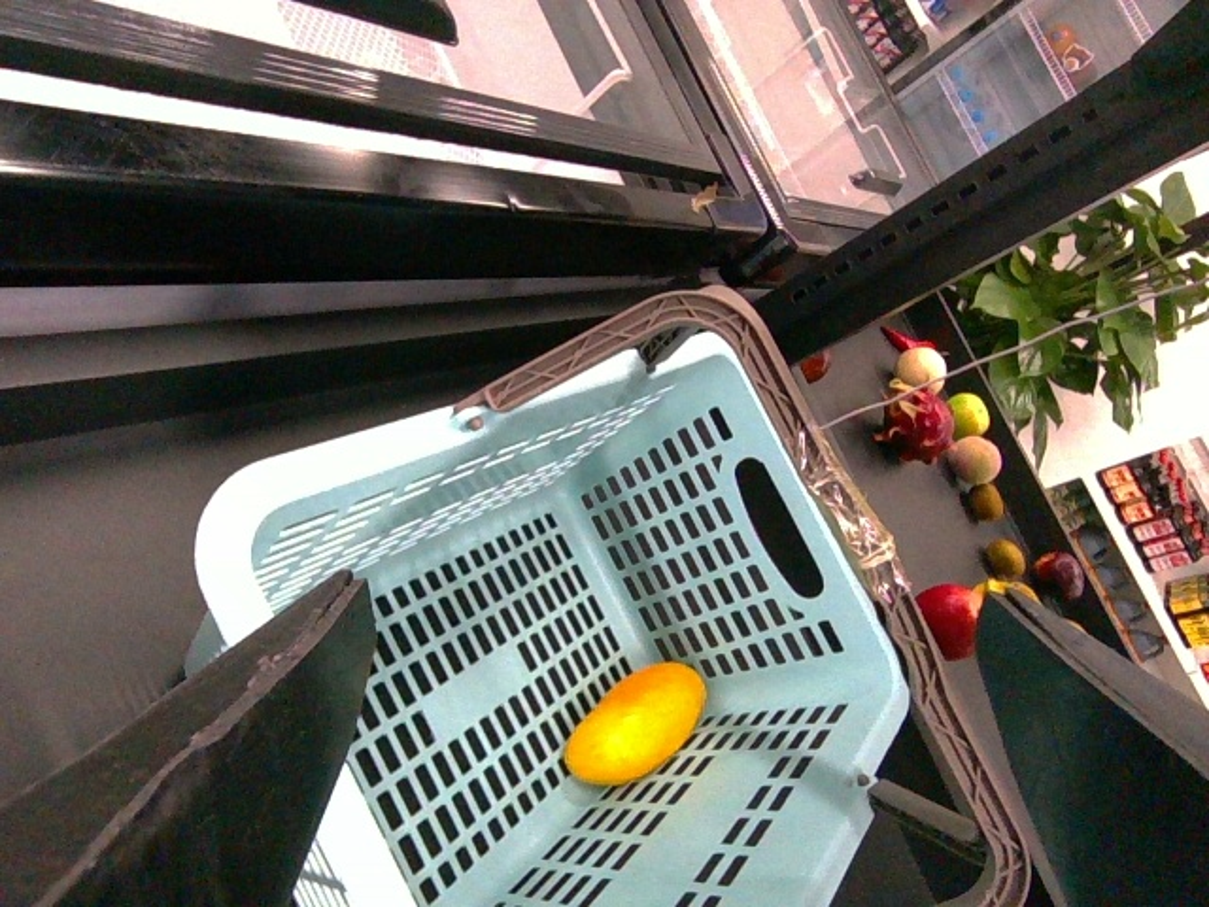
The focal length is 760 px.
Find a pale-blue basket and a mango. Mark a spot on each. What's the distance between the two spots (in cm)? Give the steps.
Pale-blue basket: at (792, 643), depth: about 54.8 cm
Mango: at (639, 724), depth: about 51.9 cm
Offset across the image: about 12.3 cm
Depth offset = 54.8 - 51.9 = 2.9 cm
Distance = sqrt(offset across the image^2 + depth offset^2) = sqrt(12.3^2 + 2.9^2) = 12.6 cm
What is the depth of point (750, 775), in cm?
46.0
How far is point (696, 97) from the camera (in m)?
0.782
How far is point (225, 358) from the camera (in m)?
0.439
